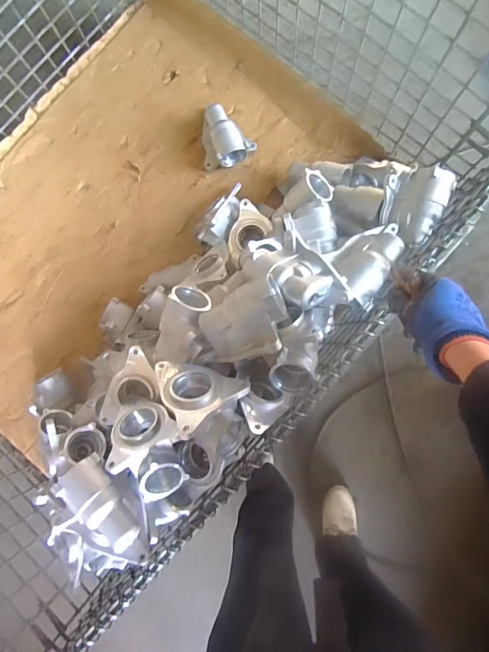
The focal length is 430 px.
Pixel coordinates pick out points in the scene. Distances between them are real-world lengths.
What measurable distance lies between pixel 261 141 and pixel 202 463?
79.5cm

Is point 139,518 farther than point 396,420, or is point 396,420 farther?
point 396,420

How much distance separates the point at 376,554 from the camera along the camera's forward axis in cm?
117.5

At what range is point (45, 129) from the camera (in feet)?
3.732

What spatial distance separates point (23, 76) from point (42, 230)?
0.360 m

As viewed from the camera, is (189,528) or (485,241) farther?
(485,241)

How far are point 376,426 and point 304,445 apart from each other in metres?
0.212

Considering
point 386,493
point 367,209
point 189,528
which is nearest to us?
point 189,528

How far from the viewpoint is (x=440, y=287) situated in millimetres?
483

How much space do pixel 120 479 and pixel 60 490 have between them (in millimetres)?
93

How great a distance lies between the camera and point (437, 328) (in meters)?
0.447

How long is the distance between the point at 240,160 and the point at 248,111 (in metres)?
0.146

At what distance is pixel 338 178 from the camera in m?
0.971

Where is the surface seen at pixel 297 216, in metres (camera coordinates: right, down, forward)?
(0.105, -0.219, 0.863)

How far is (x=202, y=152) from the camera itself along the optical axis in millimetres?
1107

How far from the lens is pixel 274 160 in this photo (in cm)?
109.6

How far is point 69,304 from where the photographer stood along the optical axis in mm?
1077

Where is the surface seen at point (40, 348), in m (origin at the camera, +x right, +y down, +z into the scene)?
(-0.504, 0.055, 1.069)

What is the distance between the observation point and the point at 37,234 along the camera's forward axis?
3.612 feet

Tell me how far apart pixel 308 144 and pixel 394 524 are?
3.389ft

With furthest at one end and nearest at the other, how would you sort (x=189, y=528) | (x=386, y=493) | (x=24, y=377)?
(x=386, y=493) → (x=24, y=377) → (x=189, y=528)

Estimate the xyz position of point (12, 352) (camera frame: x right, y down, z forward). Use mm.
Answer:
(-574, 66, 1071)
